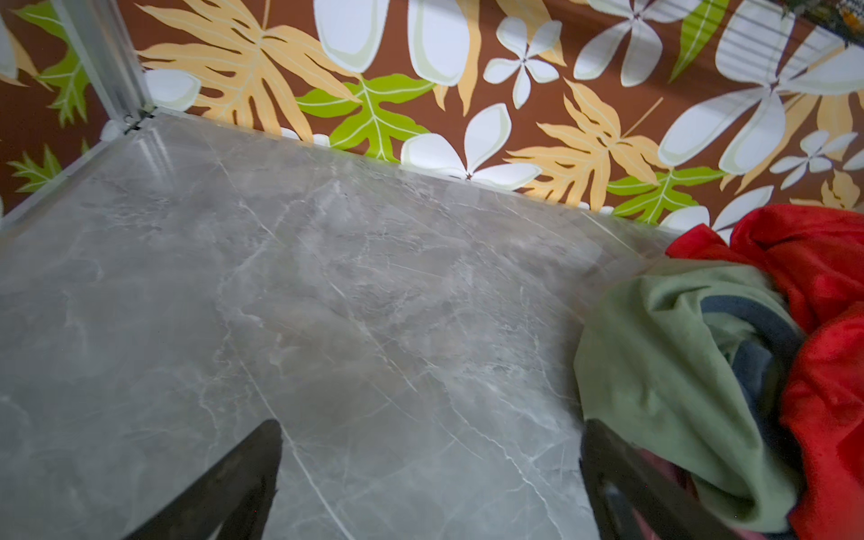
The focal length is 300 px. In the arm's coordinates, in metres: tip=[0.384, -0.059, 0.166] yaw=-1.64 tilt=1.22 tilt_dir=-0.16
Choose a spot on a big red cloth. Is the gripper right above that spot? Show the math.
Big red cloth: at (775, 240)
Spot straight below the gripper: (368, 509)
Error right in the picture: about 0.359 m
Error up in the picture: about 0.191 m
Picture right, in the arm's axes = (cos(yaw), sin(yaw)) = (cos(-1.64), sin(-1.64)) = (-0.069, -0.998)
Picture up, in the arm's axes = (-sin(yaw), cos(yaw)) = (0.998, -0.069)
Move = error right * picture right + error up * picture up = 0.359 * (-0.069, -0.998) + 0.191 * (0.998, -0.069) = (0.166, -0.371) m
Target = tip + move = (0.384, -0.059) + (0.166, -0.371) = (0.550, -0.430) m
Distance to move = sqrt(0.166^2 + (-0.371)^2) = 0.406 m
Lined up (within 0.02 m)? 0.406 >= 0.02, so no
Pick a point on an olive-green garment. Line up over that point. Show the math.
Olive-green garment: at (658, 383)
Spot straight below the gripper: (368, 509)
Error right in the picture: about 0.221 m
Error up in the picture: about 0.075 m
Picture right, in the arm's axes = (cos(yaw), sin(yaw)) = (cos(-1.64), sin(-1.64)) = (-0.069, -0.998)
Picture up, in the arm's axes = (-sin(yaw), cos(yaw)) = (0.998, -0.069)
Move = error right * picture right + error up * picture up = 0.221 * (-0.069, -0.998) + 0.075 * (0.998, -0.069) = (0.060, -0.226) m
Target = tip + move = (0.384, -0.059) + (0.060, -0.226) = (0.444, -0.285) m
Distance to move = sqrt(0.060^2 + (-0.226)^2) = 0.234 m
Lined up already (within 0.02 m)? 0.234 >= 0.02, so no
